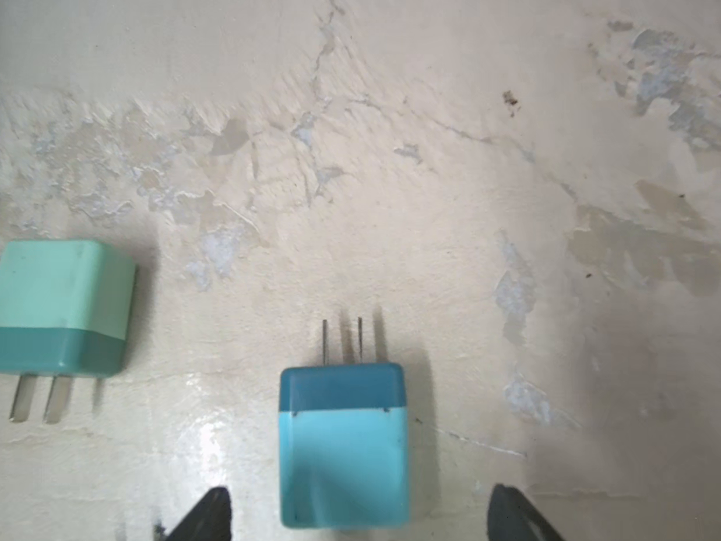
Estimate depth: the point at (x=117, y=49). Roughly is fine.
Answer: 8 in
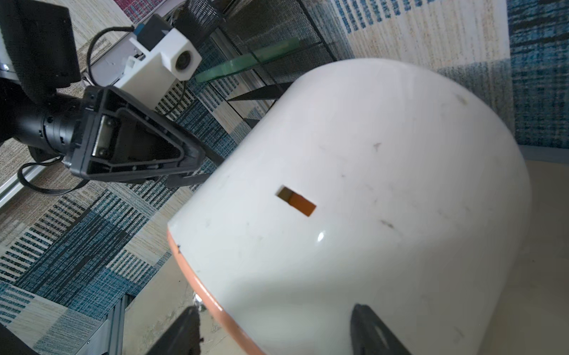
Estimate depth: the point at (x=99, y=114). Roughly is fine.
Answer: 7 in
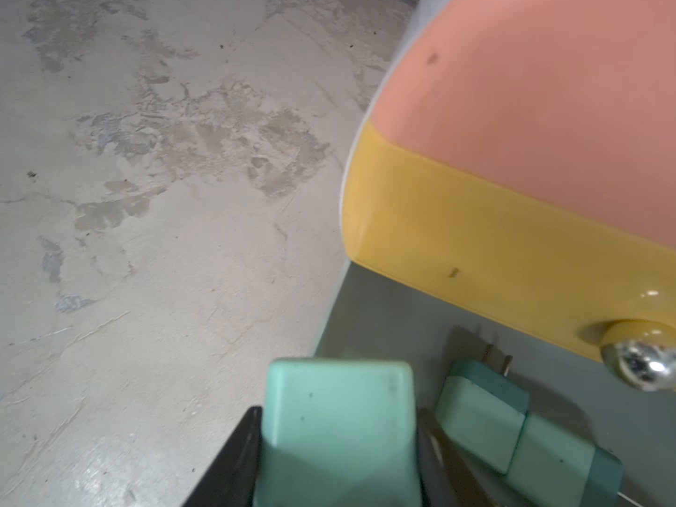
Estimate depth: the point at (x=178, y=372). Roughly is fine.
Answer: 9 in
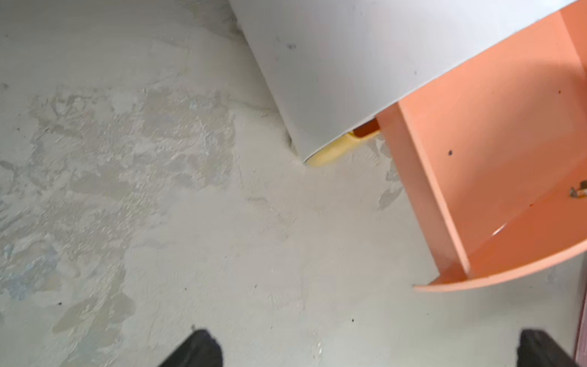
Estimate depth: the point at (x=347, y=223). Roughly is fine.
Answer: 14 in
